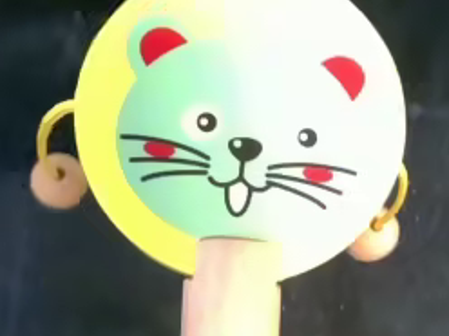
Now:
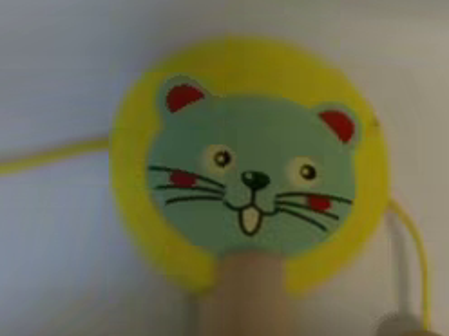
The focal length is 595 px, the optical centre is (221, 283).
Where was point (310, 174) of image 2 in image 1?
moved
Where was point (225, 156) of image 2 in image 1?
moved
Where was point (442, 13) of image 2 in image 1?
out of view
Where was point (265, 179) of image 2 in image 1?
moved
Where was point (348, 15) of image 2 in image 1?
out of view
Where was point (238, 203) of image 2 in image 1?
moved
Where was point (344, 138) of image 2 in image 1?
moved
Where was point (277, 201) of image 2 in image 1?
moved
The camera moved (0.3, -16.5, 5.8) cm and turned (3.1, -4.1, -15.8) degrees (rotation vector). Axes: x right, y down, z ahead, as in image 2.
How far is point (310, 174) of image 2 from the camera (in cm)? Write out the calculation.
In image 1: it moved, so can't triangulate
Depth by eye ≈ 9.8 cm
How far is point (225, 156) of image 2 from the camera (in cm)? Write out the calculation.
In image 1: it moved, so can't triangulate
Depth by eye ≈ 9.7 cm
